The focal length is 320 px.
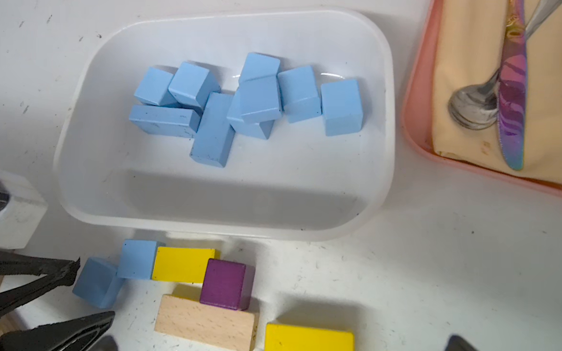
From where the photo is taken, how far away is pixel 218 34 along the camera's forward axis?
27.3 centimetres

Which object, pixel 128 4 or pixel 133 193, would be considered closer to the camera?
pixel 133 193

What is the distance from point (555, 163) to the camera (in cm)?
22.2

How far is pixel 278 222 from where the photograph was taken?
0.263m

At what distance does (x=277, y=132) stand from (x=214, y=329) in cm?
15.6

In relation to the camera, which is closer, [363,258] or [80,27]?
[363,258]

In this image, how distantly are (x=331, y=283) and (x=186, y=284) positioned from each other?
0.380 feet

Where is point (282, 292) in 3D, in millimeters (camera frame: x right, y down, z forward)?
(1, 83, 248)

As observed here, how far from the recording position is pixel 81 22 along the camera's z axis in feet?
1.240

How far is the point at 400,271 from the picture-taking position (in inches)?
9.39

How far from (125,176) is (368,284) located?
23.1 cm

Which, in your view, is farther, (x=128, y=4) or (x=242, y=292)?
(x=128, y=4)

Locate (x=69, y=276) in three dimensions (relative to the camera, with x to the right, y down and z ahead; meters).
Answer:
(-0.173, 0.077, 0.266)

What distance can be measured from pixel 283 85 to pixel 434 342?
0.208 metres

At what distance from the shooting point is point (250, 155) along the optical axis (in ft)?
0.938

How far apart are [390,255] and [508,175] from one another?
0.098m

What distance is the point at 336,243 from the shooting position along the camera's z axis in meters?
0.252

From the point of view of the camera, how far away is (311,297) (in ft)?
0.800

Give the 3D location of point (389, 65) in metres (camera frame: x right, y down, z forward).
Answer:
(0.073, -0.069, 0.217)

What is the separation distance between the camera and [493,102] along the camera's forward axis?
25.1cm

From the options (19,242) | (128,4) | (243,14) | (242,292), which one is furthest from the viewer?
(128,4)

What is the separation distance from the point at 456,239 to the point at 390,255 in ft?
0.162

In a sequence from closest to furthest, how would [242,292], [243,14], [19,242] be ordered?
[19,242]
[242,292]
[243,14]
